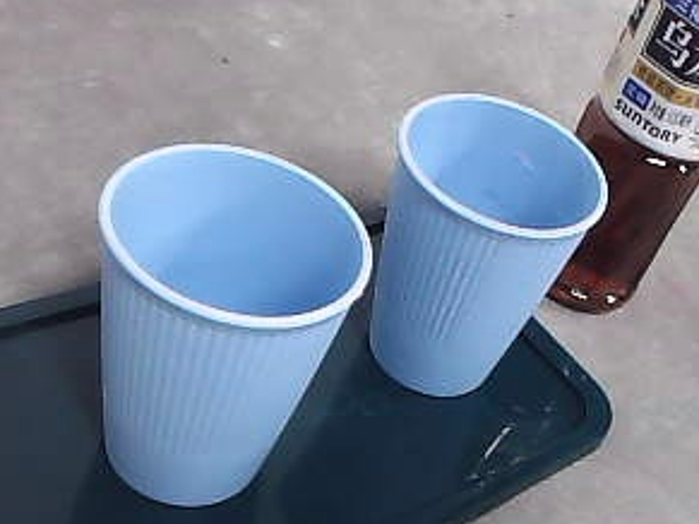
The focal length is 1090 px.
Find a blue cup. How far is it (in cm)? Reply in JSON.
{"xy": [236, 260], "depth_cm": 38.7}
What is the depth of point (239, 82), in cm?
59.0
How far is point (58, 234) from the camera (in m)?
0.469
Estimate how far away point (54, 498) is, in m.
0.376
